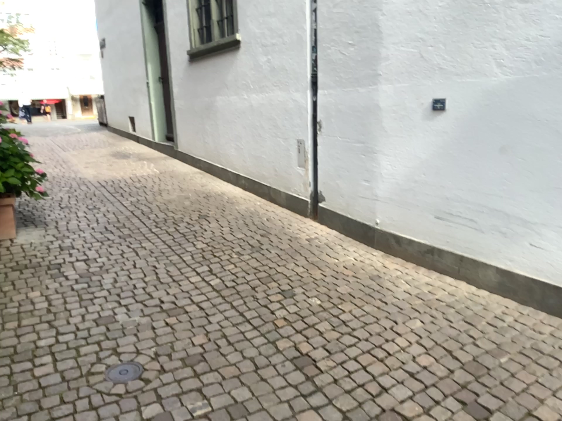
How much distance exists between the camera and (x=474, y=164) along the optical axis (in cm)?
306

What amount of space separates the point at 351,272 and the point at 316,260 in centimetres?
34

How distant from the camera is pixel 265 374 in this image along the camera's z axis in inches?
93.7

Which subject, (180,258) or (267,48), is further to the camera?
(267,48)

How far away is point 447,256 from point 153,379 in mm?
2182

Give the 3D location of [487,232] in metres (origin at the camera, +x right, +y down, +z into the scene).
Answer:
(1.40, 0.14, 3.05)

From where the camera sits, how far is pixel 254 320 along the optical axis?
2912 mm

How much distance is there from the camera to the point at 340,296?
3156 millimetres

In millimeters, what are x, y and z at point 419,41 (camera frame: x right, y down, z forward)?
(1017, -1204, 3271)

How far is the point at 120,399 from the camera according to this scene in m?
2.16

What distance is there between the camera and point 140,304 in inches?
122

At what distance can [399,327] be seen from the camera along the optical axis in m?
2.74

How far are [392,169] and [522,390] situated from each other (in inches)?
75.3

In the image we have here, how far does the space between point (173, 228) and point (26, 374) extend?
2.43 m

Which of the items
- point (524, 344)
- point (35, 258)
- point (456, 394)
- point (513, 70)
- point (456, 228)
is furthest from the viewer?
point (35, 258)

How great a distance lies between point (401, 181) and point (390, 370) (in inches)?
65.6

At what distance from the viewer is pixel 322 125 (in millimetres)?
4410

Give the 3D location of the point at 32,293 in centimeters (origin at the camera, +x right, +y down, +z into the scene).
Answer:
(-170, 58, 321)

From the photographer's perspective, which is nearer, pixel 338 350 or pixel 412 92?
pixel 338 350

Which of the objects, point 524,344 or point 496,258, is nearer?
point 524,344

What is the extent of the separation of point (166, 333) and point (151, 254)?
135 centimetres

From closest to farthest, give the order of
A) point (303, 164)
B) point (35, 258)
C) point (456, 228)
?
point (456, 228) < point (35, 258) < point (303, 164)

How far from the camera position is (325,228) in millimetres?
4480
